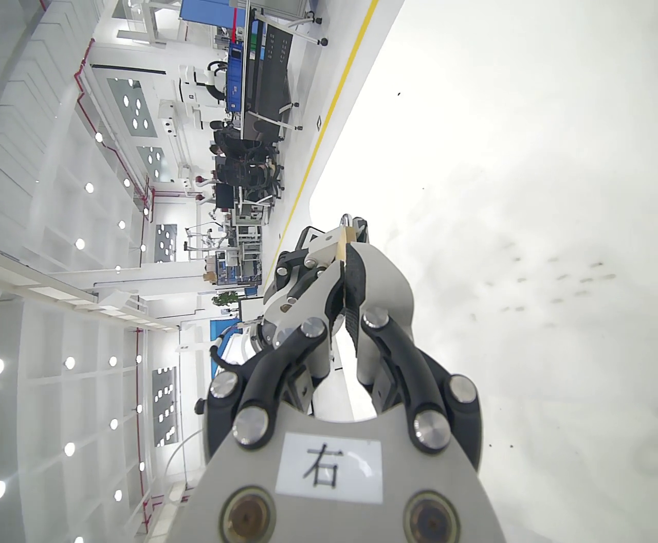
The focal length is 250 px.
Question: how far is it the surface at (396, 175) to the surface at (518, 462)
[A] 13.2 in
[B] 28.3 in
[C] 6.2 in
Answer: A

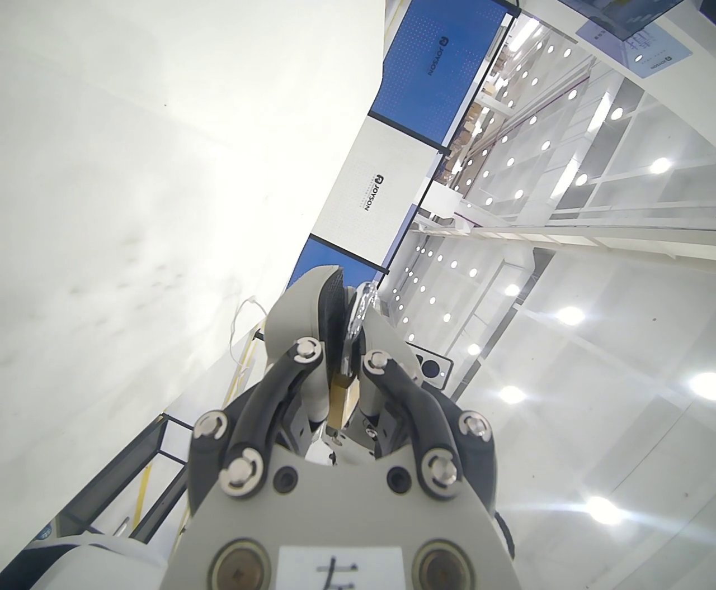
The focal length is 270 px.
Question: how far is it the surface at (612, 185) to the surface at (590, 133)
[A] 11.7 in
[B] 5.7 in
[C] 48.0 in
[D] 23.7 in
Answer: C

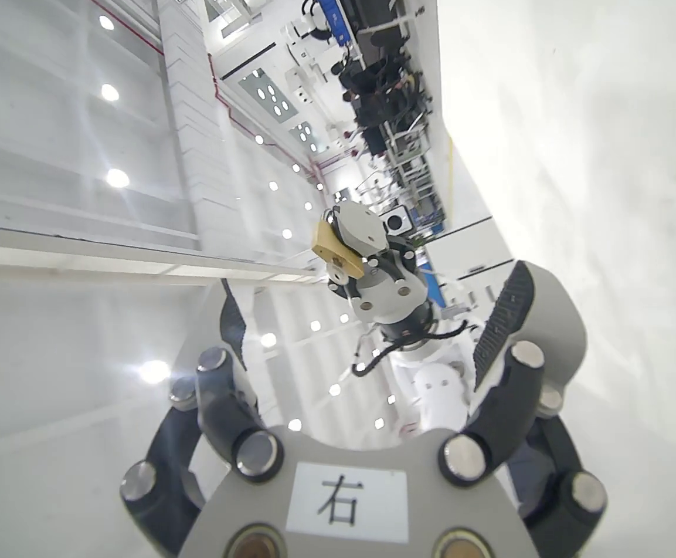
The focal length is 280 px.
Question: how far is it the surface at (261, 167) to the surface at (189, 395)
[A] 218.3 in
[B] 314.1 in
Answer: A

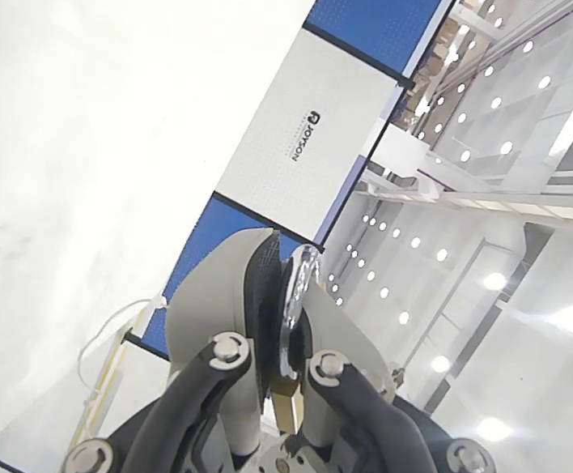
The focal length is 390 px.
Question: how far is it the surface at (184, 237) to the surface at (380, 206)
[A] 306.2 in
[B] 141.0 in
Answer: A

